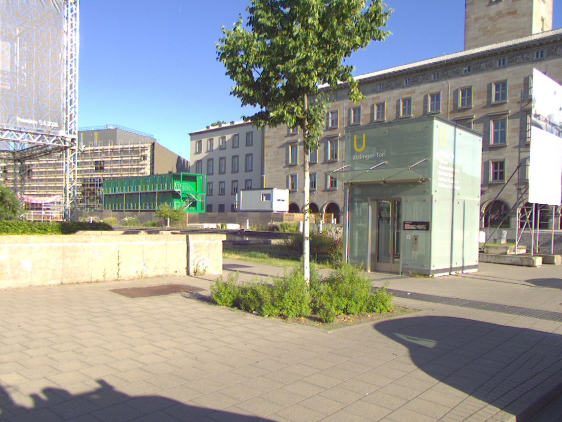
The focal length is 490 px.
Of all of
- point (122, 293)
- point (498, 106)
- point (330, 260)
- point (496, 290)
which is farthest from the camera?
point (498, 106)

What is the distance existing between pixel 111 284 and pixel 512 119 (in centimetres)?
5533

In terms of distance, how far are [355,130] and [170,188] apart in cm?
6110

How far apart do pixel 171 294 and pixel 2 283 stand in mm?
2989

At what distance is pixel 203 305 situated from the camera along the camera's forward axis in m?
7.56

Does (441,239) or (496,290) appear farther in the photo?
(441,239)

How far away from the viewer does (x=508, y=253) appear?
19.7m

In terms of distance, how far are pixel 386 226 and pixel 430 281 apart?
3732 mm

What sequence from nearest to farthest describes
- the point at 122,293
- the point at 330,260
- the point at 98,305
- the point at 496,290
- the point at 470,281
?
the point at 98,305 → the point at 122,293 → the point at 496,290 → the point at 470,281 → the point at 330,260

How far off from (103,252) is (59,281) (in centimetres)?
105

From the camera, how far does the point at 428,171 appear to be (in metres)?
14.0

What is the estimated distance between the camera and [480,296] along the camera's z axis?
32.9 feet

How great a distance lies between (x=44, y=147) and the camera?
1699cm

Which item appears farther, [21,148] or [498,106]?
[498,106]

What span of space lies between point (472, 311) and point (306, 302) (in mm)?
2991

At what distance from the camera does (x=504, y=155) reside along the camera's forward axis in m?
56.4

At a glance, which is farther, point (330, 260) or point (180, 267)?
point (330, 260)

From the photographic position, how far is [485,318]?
312 inches

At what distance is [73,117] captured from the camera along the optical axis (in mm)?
16185

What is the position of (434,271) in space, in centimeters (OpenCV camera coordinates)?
(409, 159, 1389)

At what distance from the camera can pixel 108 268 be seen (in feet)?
31.9

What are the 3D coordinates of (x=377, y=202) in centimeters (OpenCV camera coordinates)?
(284, -23, 1529)

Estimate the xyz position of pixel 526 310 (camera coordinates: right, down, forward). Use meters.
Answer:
(3.97, 1.58, 8.60)
